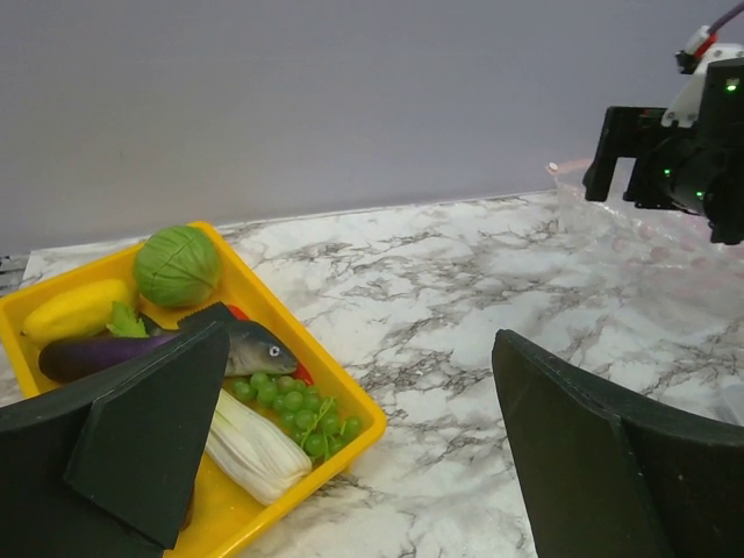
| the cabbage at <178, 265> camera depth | 0.504 meters. |
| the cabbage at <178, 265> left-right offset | 0.212 meters to the left. |
